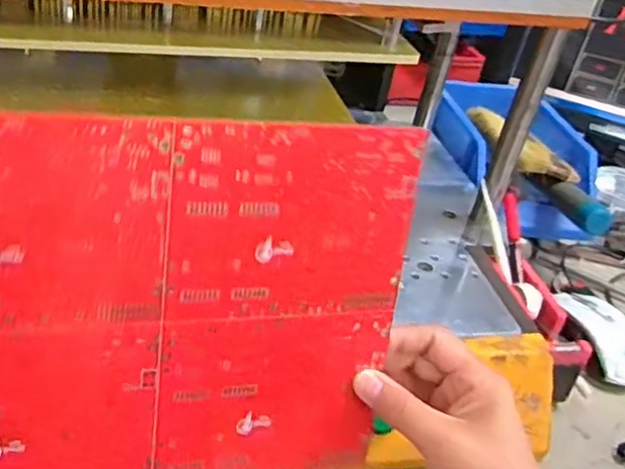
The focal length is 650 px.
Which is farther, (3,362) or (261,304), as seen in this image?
(261,304)

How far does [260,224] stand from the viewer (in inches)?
12.70

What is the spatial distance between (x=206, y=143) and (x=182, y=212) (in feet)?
0.116

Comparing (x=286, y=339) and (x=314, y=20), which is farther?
(x=314, y=20)

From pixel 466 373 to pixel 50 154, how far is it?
0.246m

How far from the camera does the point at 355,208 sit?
0.339 metres

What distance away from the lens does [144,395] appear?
0.334 metres

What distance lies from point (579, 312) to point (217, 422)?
46.6 cm

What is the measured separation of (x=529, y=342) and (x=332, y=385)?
0.249m

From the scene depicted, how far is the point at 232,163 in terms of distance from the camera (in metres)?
0.306

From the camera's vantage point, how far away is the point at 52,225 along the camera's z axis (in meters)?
0.285

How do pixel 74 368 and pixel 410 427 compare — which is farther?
pixel 410 427

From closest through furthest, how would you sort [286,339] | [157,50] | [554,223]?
1. [286,339]
2. [157,50]
3. [554,223]

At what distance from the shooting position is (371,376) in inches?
14.89

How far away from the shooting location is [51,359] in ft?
1.008

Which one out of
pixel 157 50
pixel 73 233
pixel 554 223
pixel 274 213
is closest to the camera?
pixel 73 233

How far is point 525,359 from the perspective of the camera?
554 millimetres

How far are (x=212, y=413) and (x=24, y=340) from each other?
0.358ft

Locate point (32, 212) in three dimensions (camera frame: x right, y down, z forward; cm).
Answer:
(-12.7, -1.0, 27.9)

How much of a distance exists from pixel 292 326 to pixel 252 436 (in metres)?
0.070

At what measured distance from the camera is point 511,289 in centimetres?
63.1

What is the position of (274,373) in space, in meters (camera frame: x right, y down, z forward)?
(-0.023, 0.075, 0.361)

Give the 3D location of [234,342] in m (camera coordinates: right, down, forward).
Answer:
(-0.043, 0.057, 0.344)
